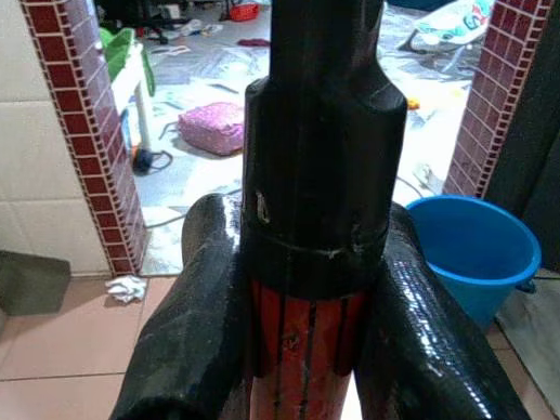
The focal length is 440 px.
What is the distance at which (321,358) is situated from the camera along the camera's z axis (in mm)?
75

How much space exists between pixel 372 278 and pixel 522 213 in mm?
1172

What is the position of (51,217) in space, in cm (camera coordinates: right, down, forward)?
(-52.9, 1.7, 100.4)

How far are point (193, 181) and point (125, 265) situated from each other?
0.455 meters

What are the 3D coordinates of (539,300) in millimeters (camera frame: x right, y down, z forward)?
(607, 212, 1051)

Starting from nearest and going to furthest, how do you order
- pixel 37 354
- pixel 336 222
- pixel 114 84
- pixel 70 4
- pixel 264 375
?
pixel 336 222, pixel 264 375, pixel 70 4, pixel 37 354, pixel 114 84

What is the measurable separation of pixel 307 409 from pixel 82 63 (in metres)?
0.878

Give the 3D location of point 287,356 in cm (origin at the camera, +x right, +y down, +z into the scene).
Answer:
(0.1, 2.5, 7.6)

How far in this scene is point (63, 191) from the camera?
0.960 meters

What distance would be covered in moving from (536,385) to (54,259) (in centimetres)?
111.3

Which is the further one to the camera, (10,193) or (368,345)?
(10,193)

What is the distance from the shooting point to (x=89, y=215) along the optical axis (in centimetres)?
100.5

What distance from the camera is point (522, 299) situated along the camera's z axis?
1.055 metres

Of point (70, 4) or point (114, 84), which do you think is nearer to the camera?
point (70, 4)

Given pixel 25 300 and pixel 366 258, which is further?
pixel 25 300

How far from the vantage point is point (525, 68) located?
2.921ft

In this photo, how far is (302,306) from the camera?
0.068m

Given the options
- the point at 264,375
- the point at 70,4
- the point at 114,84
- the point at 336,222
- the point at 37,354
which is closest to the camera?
the point at 336,222

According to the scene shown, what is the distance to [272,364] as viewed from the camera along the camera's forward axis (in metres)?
0.079

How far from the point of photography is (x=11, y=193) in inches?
37.78

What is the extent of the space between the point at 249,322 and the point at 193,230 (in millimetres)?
26

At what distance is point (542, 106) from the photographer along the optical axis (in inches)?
36.54

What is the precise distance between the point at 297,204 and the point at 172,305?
2.3cm
